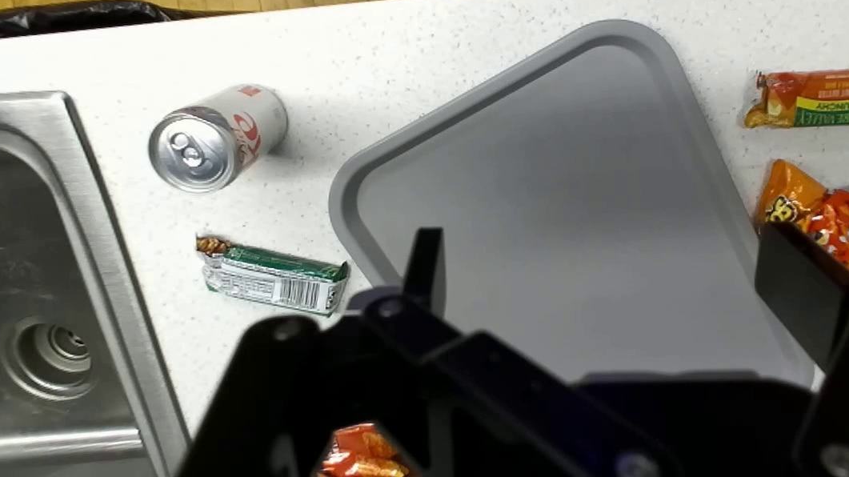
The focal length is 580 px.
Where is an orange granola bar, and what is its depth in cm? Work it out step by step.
Pixel: (834, 96)
Opposite edges: (830, 70), (830, 126)
Apparent size = 126 − 70 = 56 px
Physical size ≈ 4.2 cm
Depth = focal length × physical size / apparent size = 580 × 4.2 / 56 = 43.5 cm
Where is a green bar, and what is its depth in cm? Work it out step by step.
Pixel: (275, 279)
Opposite edges: (203, 267), (344, 290)
Apparent size = √((344 − 203)² + (290 − 267)²) = 143 px
Physical size ≈ 12.1 cm
Depth = focal length × physical size / apparent size = 580 × 12.1 / 143 = 49.1 cm
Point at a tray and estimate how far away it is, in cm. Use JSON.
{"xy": [566, 181], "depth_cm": 48.7}
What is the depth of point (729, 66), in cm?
45.9
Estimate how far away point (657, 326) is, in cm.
53.2
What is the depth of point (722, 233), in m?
0.503
